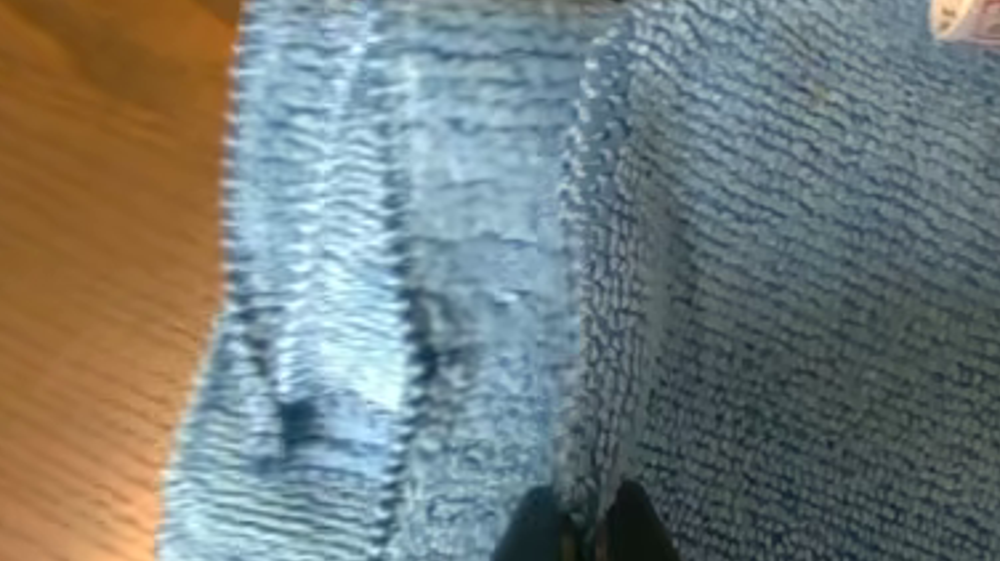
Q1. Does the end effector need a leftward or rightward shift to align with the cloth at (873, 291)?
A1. right

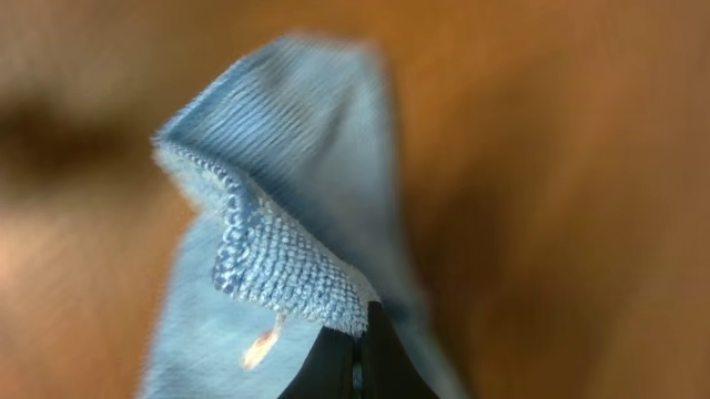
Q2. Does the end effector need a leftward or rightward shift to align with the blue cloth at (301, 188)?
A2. left

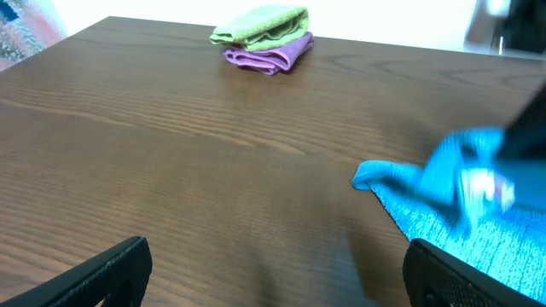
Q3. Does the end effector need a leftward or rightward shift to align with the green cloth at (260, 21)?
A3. left

